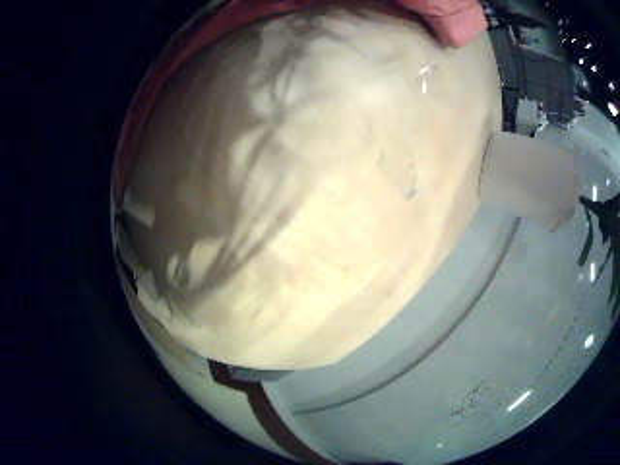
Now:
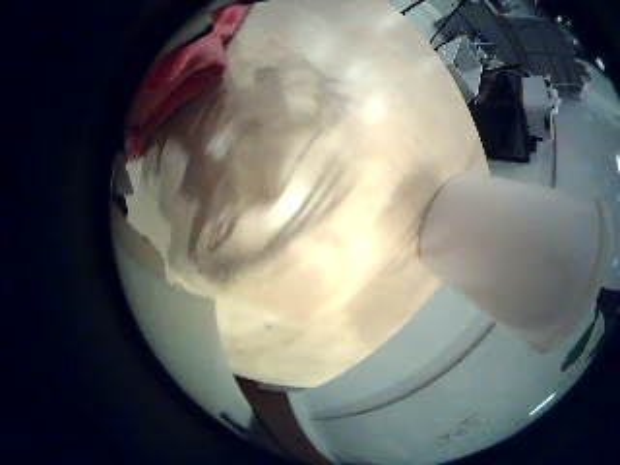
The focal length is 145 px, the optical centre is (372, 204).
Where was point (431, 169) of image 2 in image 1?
[491, 118]
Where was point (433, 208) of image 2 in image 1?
[491, 140]
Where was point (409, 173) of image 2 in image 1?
[488, 113]
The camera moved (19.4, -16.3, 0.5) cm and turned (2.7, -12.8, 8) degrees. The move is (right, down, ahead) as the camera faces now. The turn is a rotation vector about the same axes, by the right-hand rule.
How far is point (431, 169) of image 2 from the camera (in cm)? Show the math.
In image 1: (491, 118)
Lens distortion: too large to triangulate
Depth: about 16.3 cm
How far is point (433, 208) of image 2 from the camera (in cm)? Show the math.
In image 1: (491, 140)
Lens distortion: too large to triangulate
Depth: about 17.2 cm
